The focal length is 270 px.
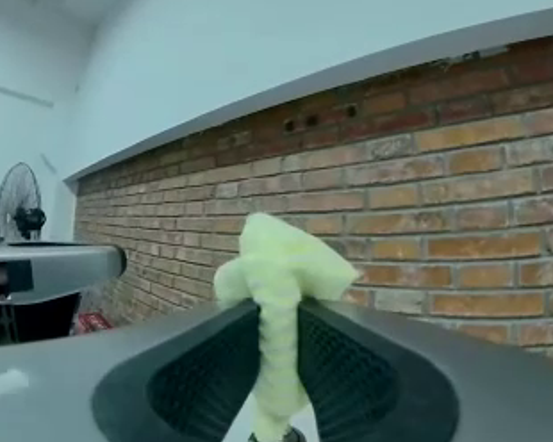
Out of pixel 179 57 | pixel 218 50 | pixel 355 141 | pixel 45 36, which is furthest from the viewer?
pixel 45 36

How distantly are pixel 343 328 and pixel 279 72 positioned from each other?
2.261 feet

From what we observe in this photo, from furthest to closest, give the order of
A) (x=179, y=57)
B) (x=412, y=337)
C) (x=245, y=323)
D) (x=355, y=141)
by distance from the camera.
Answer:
(x=179, y=57)
(x=355, y=141)
(x=245, y=323)
(x=412, y=337)

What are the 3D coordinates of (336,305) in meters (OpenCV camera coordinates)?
(0.023, 0.034, 0.107)

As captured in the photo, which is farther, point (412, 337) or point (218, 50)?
point (218, 50)

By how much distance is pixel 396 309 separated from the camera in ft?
1.927

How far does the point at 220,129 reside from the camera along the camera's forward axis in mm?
971

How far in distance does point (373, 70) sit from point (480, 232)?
0.432 m

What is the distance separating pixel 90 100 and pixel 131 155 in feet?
3.315

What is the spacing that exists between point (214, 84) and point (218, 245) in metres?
0.546

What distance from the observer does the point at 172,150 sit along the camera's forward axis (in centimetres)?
116.6

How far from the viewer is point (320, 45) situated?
1.833ft

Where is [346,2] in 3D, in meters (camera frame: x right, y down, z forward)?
(0.175, -0.523, 0.512)

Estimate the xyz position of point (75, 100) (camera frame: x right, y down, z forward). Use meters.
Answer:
(-1.998, -1.101, 2.127)

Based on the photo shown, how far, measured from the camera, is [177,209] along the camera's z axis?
3.664 feet

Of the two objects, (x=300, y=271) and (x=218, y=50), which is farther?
(x=218, y=50)

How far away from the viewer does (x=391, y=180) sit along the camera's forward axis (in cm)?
60.1

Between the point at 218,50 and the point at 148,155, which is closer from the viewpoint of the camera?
the point at 218,50

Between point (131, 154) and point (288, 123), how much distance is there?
0.936m

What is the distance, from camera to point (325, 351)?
3.67 inches

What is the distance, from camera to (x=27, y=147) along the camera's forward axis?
1.861 m

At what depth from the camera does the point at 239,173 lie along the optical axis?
898 mm

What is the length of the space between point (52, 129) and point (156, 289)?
2.096 m
